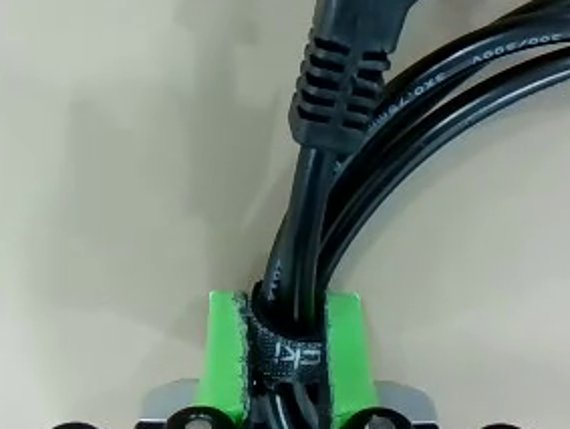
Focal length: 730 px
**Question:** the spot at x=295, y=152 further than 0.2 m from cam
Yes or no?
**Answer:** No

**Question:** the spot at x=11, y=234 further than 0.3 m from cam
Yes or no?
**Answer:** No

**Question:** the spot at x=95, y=359 further than 0.1 m from cam
Yes or no?
**Answer:** Yes

**Question:** the spot at x=516, y=206 further than 0.35 m from cam
Yes or no?
**Answer:** No

**Question:** the spot at x=377, y=37 further than 0.2 m from cam
Yes or no?
**Answer:** No

**Question:** the spot at x=516, y=190 further than 0.4 m from cam
Yes or no?
**Answer:** No

**Question:** Where along the depth axis is the spot at x=405, y=162, counting from the camera? A rough figure will do.
**Answer:** 0.14 m

